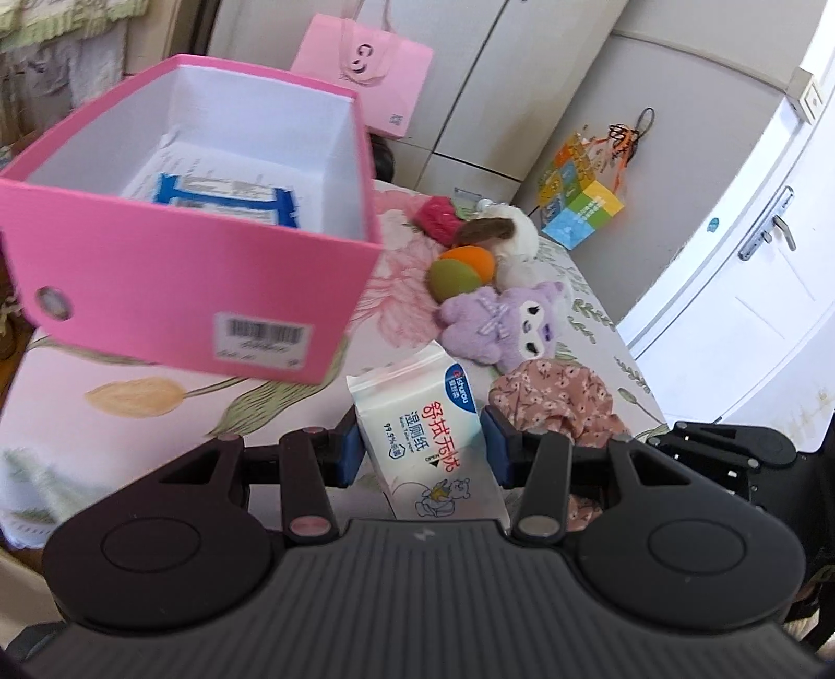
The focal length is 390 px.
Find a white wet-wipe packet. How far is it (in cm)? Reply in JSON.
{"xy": [416, 406], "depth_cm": 12.7}
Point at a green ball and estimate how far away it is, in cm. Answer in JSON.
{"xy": [448, 277], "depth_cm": 32.8}
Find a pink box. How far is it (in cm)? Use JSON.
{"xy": [157, 283], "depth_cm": 14.5}
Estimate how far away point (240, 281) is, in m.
0.156
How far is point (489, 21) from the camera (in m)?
0.788
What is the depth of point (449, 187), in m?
1.180
